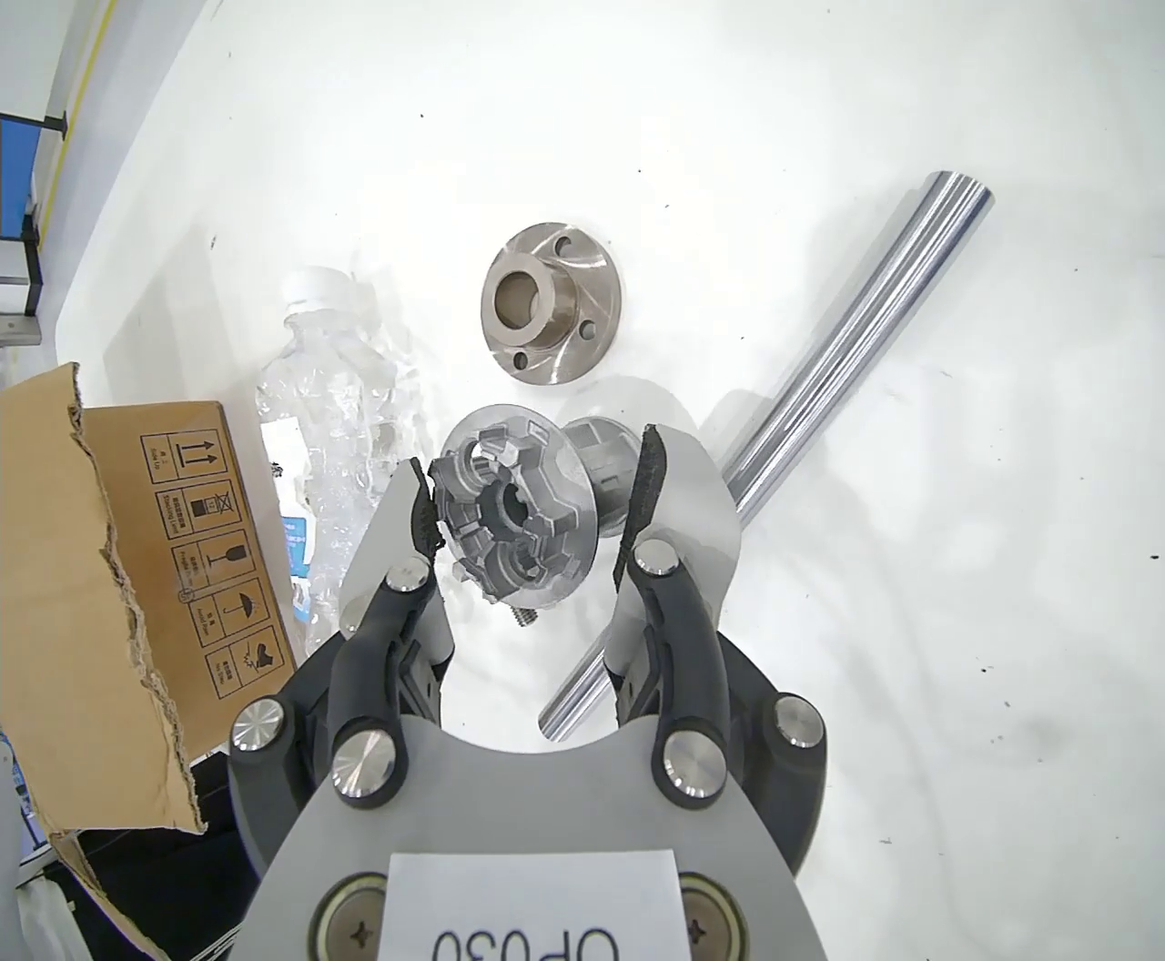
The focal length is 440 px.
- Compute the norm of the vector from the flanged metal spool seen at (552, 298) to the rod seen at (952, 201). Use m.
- Roughly 0.104 m
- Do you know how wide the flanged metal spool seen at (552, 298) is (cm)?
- Roughly 4.6 cm
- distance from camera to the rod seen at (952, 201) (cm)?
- Roughly 9.1 cm
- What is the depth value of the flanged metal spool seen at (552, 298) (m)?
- Roughly 0.132 m
